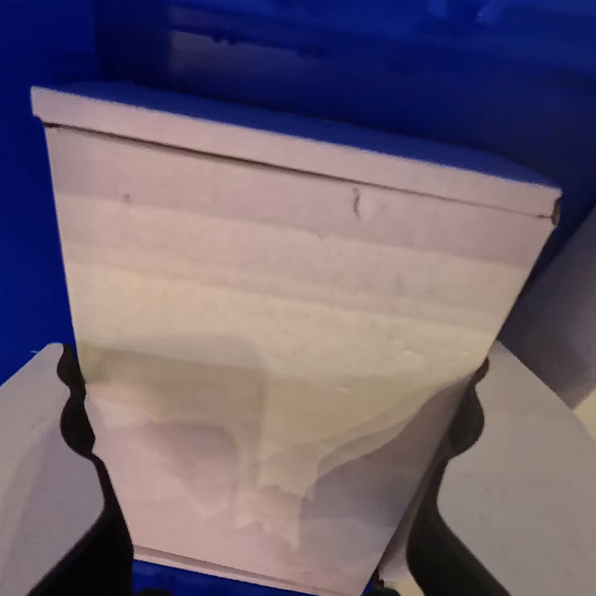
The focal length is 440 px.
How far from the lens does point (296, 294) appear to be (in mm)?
103

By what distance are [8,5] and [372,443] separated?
0.13 metres

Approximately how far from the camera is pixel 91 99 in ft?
0.28

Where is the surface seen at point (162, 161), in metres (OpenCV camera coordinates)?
(-0.028, -0.026, 0.091)

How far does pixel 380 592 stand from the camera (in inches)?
2.14

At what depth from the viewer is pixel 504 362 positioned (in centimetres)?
10.9

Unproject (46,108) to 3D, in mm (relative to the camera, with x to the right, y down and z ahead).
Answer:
(-48, -35, 86)

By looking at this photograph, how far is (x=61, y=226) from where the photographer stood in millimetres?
98

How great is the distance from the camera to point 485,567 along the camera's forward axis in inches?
2.33

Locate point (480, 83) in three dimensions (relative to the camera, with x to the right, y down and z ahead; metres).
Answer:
(0.047, -0.054, 0.128)

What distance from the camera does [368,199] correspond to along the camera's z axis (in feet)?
0.31

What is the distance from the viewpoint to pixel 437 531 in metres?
0.07

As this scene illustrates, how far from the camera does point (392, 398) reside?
0.376 ft
